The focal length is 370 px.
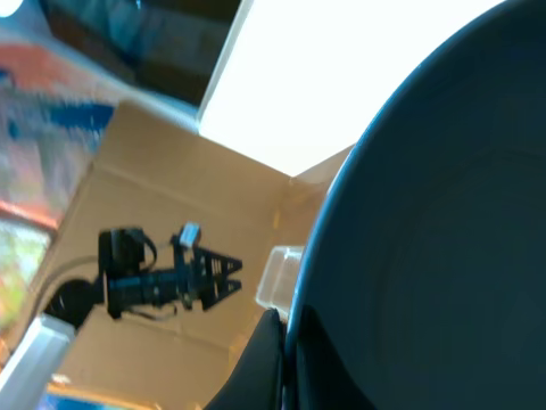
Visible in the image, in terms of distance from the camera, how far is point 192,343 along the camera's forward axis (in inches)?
43.64

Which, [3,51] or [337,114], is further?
[3,51]

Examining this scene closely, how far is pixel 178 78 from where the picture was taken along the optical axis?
1.004m

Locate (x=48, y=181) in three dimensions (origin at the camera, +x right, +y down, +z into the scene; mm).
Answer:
(-639, -66, 1057)

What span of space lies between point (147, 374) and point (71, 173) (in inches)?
24.33

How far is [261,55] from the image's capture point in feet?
2.358

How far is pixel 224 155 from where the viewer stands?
1.221m

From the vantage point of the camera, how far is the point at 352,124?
83.1cm

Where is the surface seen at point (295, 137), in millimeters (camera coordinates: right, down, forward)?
(61, -183, 998)

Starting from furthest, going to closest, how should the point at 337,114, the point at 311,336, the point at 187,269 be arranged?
the point at 337,114 → the point at 187,269 → the point at 311,336

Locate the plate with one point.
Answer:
(488, 228)

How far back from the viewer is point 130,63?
3.387 feet

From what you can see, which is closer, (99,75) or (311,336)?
(311,336)

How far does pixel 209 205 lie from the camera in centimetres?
118.9

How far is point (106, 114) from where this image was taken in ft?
3.690

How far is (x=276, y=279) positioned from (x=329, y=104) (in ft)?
1.319

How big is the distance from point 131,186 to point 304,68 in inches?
26.48

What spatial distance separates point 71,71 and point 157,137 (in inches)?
12.24
